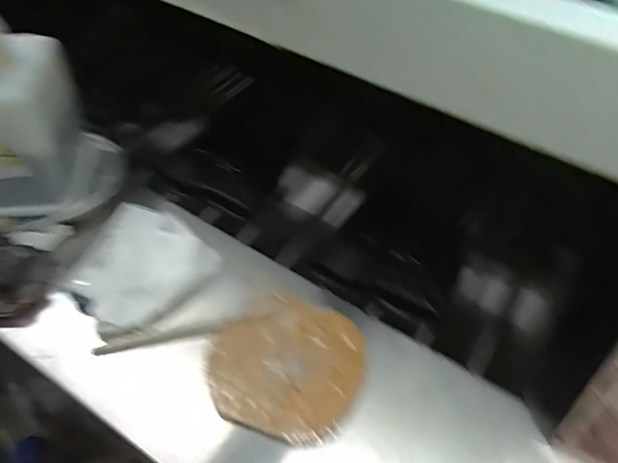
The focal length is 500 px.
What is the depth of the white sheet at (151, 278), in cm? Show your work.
Edges: (187, 225), (98, 325)
True size ≈ 14.9 cm
Size in the image = sqrt((187 - 98)^2 + (325 - 225)^2) = 134 px
Depth = focal length * true size / size in the image = 500 * 14.9 / 134 = 55.6 cm
